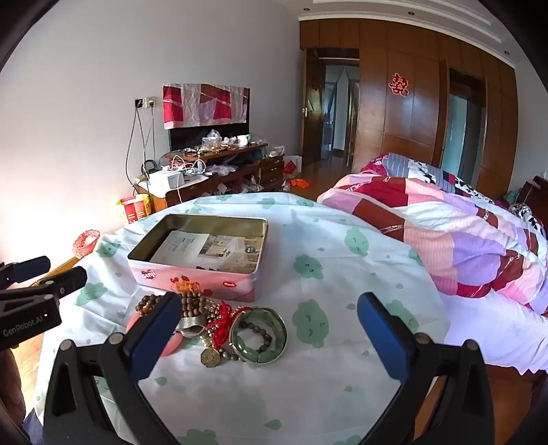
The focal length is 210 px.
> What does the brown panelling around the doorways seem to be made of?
Polished wood
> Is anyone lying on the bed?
No, nobody is.
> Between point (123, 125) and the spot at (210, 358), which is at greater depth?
point (123, 125)
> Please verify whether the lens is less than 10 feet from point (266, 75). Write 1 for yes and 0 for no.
1
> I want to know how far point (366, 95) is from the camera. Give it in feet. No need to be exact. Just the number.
7
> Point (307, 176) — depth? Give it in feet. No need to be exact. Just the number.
9
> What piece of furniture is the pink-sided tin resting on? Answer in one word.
Table
